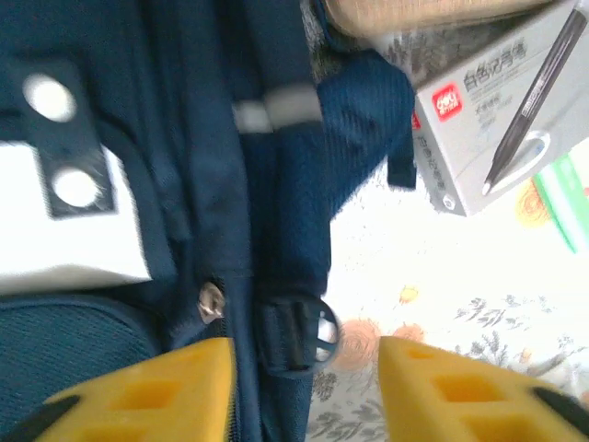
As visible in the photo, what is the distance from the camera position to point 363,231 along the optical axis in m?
0.236

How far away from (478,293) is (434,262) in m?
0.050

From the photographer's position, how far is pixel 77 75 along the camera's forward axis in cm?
12.9

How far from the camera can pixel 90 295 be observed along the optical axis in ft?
0.492

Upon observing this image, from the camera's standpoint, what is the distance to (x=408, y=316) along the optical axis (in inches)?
10.23

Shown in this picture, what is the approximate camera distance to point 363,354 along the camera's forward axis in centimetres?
25.6

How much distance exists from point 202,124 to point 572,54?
0.720 ft

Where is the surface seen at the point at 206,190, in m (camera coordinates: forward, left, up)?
(0.152, 0.039, 0.013)

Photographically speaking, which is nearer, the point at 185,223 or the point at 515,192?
the point at 185,223

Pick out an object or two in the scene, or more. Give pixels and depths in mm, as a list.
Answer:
- round plastic buckle (296, 334): 159 mm
- grey pen box (488, 110): 203 mm

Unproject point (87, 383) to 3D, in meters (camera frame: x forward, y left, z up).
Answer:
(0.068, 0.040, -0.031)

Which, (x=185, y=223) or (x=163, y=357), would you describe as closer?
(x=163, y=357)

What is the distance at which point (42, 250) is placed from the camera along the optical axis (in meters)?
0.147

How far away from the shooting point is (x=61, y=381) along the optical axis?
0.149m

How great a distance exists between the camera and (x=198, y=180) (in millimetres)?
150

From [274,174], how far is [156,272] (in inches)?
2.68

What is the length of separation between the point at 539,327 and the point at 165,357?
32.4 centimetres

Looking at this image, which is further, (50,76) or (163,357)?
(50,76)
